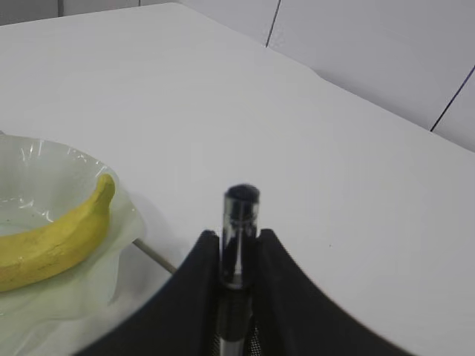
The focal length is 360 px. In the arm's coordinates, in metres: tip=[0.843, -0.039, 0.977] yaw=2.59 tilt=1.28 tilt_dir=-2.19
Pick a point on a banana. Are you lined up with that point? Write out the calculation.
Banana: pixel (56, 242)
Spot straight below the gripper: (235, 239)
Error right in the image ~ -0.101 m
Error up in the image ~ 0.103 m
Image right, in the arm's axes = (cos(yaw), sin(yaw)) = (cos(2.59), sin(2.59)) = (-0.852, 0.524)
Image up, in the arm's axes = (-sin(yaw), cos(yaw)) = (-0.524, -0.852)
Move = error right * image right + error up * image up = -0.101 * (-0.852, 0.524) + 0.103 * (-0.524, -0.852) = (0.032, -0.141) m
Goal = tip + move = (0.843, -0.039) + (0.032, -0.141) = (0.875, -0.180) m
Length of the move = sqrt(0.032**2 + (-0.141)**2) = 0.145 m
Lined up (within 0.02 m)? 0.145 >= 0.02, so no
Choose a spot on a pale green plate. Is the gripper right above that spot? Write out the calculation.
Pale green plate: pixel (44, 170)
Spot straight below the gripper: (235, 239)
Error right in the image ~ -0.139 m
Error up in the image ~ 0.187 m
Image right, in the arm's axes = (cos(yaw), sin(yaw)) = (cos(2.59), sin(2.59)) = (-0.852, 0.524)
Image up, in the arm's axes = (-sin(yaw), cos(yaw)) = (-0.524, -0.852)
Move = error right * image right + error up * image up = -0.139 * (-0.852, 0.524) + 0.187 * (-0.524, -0.852) = (0.020, -0.232) m
Goal = tip + move = (0.843, -0.039) + (0.020, -0.232) = (0.863, -0.271) m
Length of the move = sqrt(0.020**2 + (-0.232)**2) = 0.233 m
Lined up (within 0.02 m)? 0.233 >= 0.02, so no
